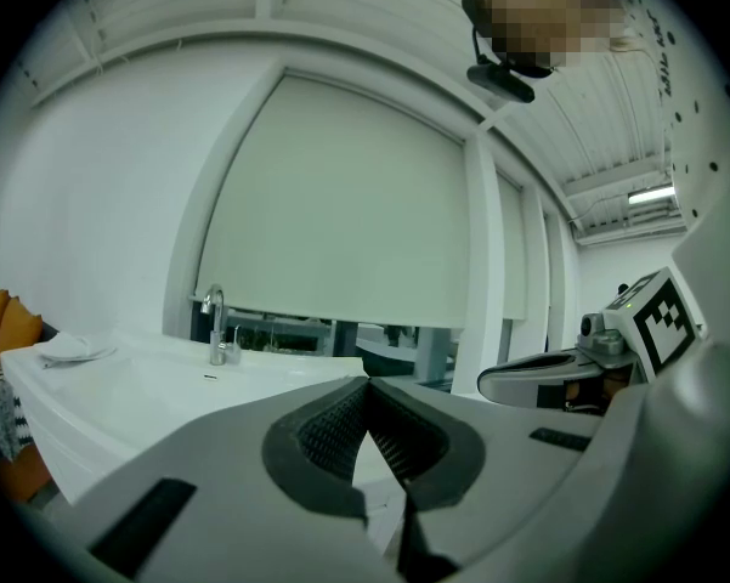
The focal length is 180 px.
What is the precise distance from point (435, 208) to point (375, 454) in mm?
1244

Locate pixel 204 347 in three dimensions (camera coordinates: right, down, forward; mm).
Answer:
(-545, 195, 494)

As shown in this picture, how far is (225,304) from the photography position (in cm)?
68.5

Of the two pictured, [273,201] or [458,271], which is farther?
[458,271]

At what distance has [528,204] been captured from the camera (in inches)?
60.08

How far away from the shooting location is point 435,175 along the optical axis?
43.18 inches

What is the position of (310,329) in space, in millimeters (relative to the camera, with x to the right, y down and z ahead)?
(-405, 285, 1313)

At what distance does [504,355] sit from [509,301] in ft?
2.258

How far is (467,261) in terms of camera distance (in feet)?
3.836

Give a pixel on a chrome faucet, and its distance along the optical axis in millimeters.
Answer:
(220,321), 482 millimeters

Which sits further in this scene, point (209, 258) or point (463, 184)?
point (463, 184)

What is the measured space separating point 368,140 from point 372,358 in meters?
1.656

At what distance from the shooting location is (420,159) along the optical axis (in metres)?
1.059

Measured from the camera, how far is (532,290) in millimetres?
1495

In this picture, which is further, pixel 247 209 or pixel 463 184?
pixel 463 184

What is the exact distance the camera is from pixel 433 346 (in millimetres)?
1443

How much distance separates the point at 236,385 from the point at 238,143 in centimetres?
110.3

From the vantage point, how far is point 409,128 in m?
1.045
